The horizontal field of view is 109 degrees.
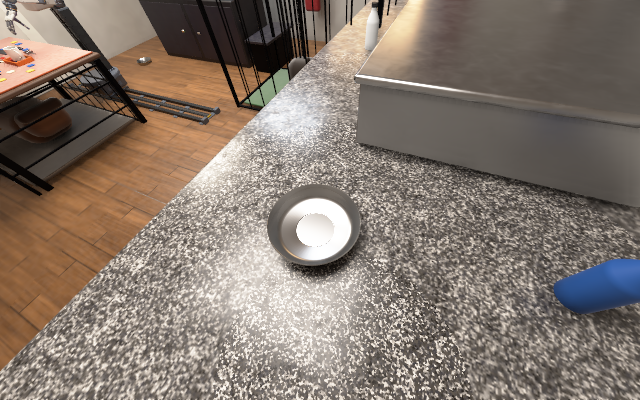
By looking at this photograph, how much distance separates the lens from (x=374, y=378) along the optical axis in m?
0.469

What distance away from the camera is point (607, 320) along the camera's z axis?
50.3 cm

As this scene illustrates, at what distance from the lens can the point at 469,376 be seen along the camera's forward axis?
462mm

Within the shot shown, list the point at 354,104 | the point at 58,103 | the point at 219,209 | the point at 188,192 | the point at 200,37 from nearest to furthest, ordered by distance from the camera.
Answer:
the point at 219,209 < the point at 188,192 < the point at 354,104 < the point at 58,103 < the point at 200,37

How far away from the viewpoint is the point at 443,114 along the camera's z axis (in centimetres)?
66.8

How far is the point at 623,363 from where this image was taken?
1.505 feet

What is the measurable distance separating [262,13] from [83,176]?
10.008 ft

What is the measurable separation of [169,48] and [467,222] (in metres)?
4.922

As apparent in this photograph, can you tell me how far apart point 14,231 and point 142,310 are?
2464 mm

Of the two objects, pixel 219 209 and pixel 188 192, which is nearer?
pixel 219 209

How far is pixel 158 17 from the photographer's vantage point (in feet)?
11.051

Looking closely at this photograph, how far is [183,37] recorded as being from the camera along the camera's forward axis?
345.4cm

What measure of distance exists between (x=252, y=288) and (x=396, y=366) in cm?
37.3

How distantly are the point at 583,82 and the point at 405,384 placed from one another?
837mm

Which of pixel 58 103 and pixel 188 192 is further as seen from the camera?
pixel 58 103

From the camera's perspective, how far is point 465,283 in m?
0.567

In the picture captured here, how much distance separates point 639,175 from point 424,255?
572 millimetres

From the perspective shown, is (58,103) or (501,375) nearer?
(501,375)

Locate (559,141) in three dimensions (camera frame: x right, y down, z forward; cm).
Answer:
(62.5, -15.3, 59.8)

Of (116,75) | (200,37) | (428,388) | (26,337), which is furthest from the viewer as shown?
(200,37)

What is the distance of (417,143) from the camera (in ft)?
2.545

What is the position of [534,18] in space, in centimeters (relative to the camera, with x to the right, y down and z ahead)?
(78.4, -66.3, 83.6)

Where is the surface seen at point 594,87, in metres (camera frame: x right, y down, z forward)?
(0.672, -0.276, 0.561)
